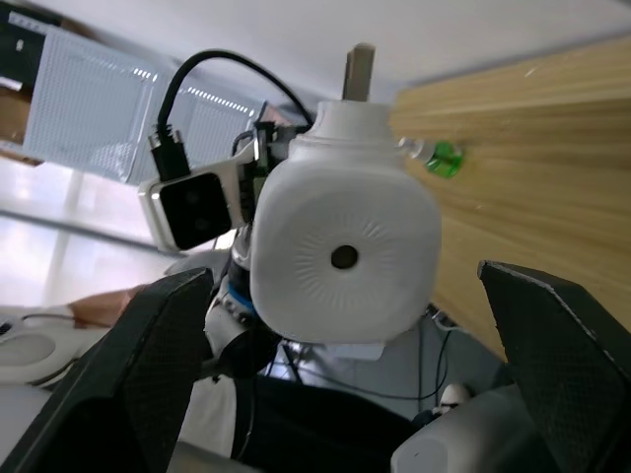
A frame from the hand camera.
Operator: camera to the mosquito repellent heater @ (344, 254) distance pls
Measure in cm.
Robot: Somewhere near 11.0 centimeters.
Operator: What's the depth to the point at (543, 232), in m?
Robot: The depth is 0.361 meters.
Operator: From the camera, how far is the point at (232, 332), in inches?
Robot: Roughly 14.1 inches.
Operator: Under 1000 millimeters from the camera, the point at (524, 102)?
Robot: Yes.
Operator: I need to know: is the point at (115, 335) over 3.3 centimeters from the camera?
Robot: Yes.
